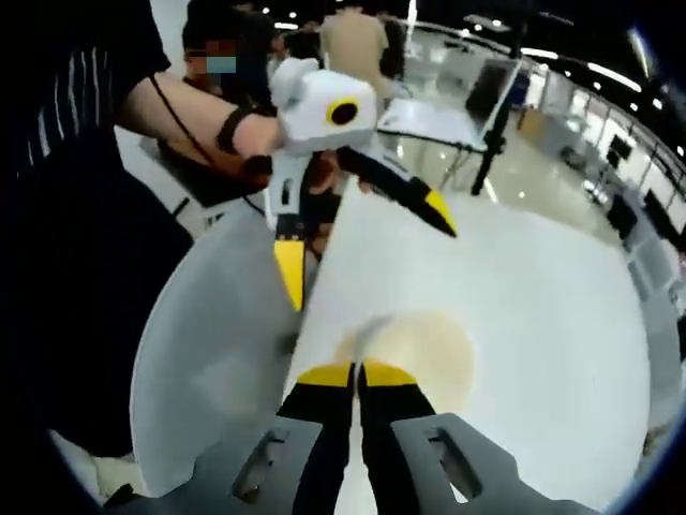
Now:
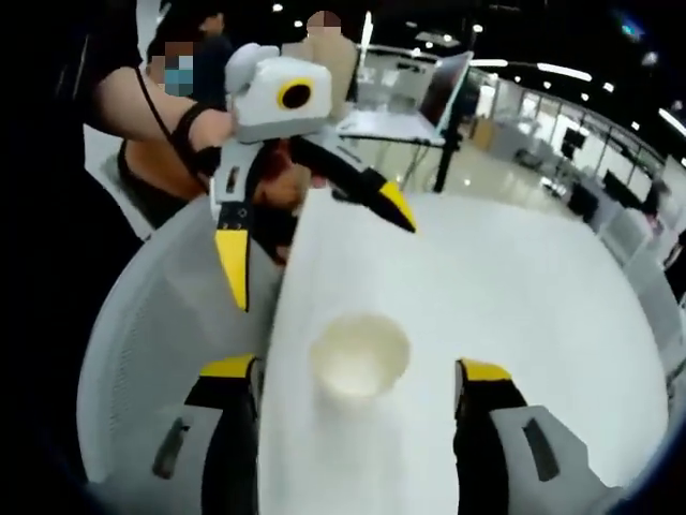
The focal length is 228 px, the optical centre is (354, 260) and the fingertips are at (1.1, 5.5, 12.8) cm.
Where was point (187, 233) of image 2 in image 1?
[234, 233]
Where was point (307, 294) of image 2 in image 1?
[342, 288]
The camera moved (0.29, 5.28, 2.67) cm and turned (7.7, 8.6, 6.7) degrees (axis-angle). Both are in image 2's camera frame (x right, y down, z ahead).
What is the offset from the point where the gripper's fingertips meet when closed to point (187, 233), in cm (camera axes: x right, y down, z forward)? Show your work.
Match in image 1: (234, 233)
Lens distortion: too large to triangulate
Estimated depth ≈ 20.4 cm
Right of the camera ≈ -18.9 cm
Down from the camera ≈ -3.1 cm
From the fingertips = (right, down, depth) − fingertips = (-18.9, -3.1, 20.4) − (1.1, 5.5, 12.8) = (-20.0, -8.6, 7.6) cm
Between the fingers? no
